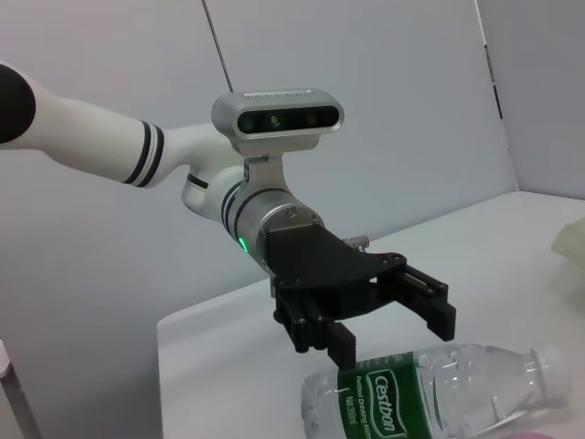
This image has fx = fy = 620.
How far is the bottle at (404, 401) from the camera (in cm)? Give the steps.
Physical size ~ 18.8 cm
Endpoints: (305, 422), (567, 369)
Apparent size = sqrt((567 - 305)**2 + (422 - 369)**2) = 267 px
Distance = focal length * physical size / apparent size = 620 * 18.8 / 267 = 43.7 cm
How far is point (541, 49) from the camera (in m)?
0.859
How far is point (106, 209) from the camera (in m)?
0.899
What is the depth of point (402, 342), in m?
0.587
